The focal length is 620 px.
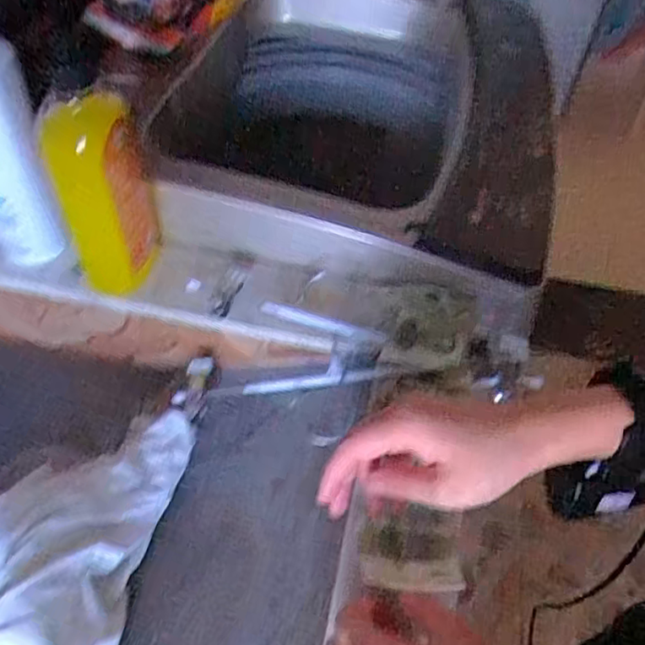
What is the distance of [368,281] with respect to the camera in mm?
559

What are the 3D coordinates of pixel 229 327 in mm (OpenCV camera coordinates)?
(-80, 4, 532)

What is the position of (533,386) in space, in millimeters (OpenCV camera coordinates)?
(166, 50, 485)

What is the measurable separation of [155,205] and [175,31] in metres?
0.215

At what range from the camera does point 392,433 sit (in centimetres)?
35.0

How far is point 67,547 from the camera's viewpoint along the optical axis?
451 millimetres

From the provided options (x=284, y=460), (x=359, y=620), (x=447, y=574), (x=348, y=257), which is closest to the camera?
(x=359, y=620)

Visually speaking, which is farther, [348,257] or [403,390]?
[348,257]

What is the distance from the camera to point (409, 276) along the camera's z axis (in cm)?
54.8

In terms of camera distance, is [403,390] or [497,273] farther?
[497,273]

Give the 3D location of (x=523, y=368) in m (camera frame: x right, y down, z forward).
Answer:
(0.156, 0.036, 0.479)

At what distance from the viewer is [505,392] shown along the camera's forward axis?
0.490 meters

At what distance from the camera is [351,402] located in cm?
48.8

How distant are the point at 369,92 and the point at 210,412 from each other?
0.616 meters

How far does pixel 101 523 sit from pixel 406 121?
73.9cm

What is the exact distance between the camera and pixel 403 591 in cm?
37.0

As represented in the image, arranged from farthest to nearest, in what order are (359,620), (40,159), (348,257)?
(348,257) > (40,159) > (359,620)

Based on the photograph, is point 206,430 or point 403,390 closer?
point 403,390

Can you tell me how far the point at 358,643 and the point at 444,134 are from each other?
2.645 ft

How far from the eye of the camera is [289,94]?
3.263 ft

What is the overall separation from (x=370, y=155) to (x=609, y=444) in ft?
2.620

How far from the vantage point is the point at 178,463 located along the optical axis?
0.518 m

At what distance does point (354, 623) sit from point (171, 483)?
0.227 meters
